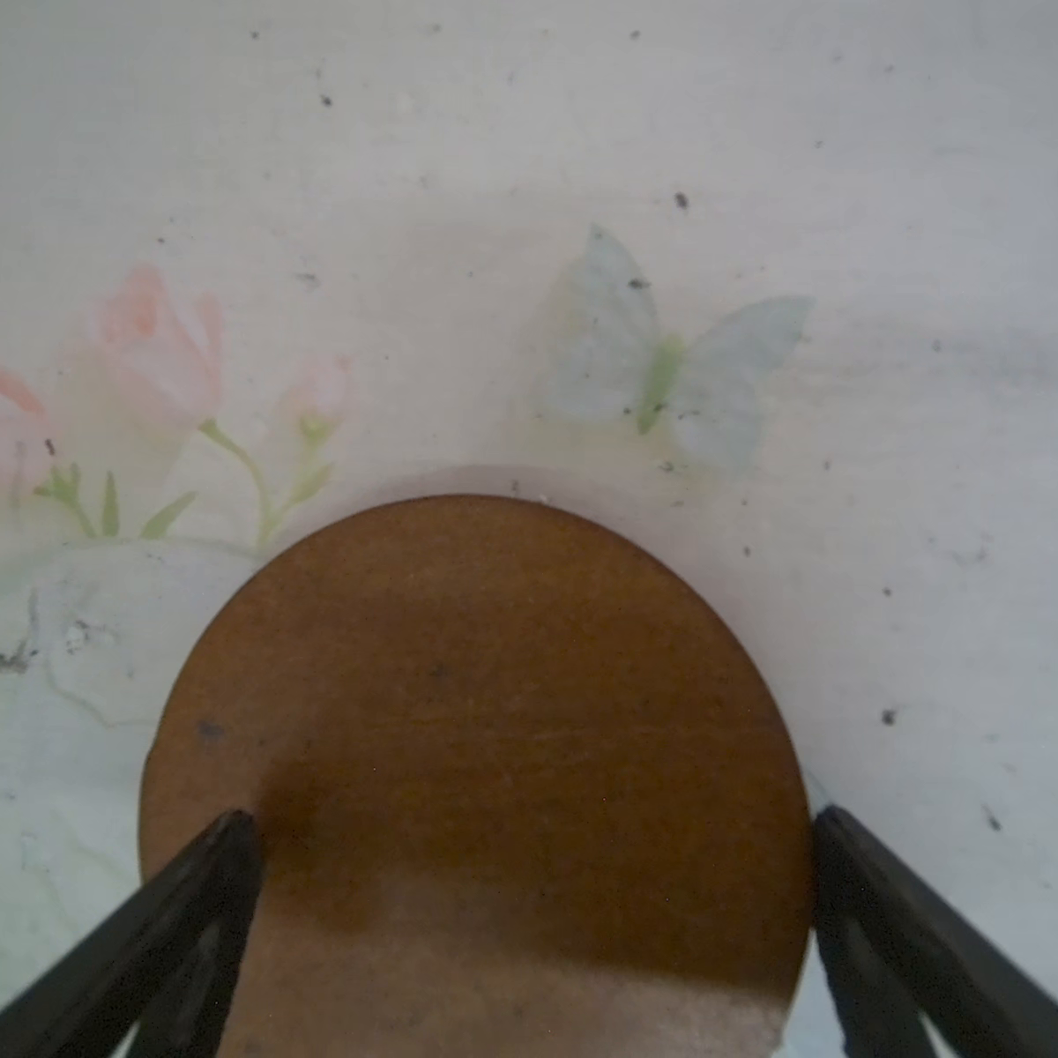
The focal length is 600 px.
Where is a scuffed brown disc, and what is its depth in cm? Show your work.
Position in the image: (483, 718)
Edges: (144, 777), (799, 777)
Size in pixels = 799 - 144 = 655 px
Real size: about 10.6 cm
Distance = focal length * real size / size in pixels = 600 * 10.6 / 655 = 9.7 cm
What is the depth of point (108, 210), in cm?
11.3
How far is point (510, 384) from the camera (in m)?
0.106
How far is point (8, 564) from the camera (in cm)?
11.4
